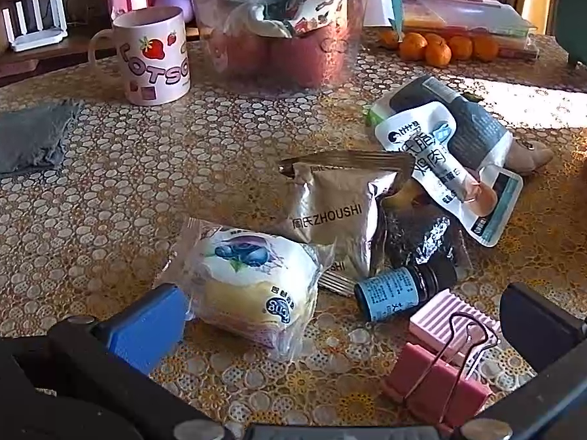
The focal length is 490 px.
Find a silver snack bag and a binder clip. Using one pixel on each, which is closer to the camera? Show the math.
Silver snack bag: pixel (339, 187), depth: about 32.0 cm
Binder clip: pixel (441, 394), depth: about 22.1 cm
Compare the depths: 22.1 < 32.0
Answer: binder clip
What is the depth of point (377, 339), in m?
0.275
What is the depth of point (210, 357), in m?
0.258
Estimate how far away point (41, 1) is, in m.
1.589
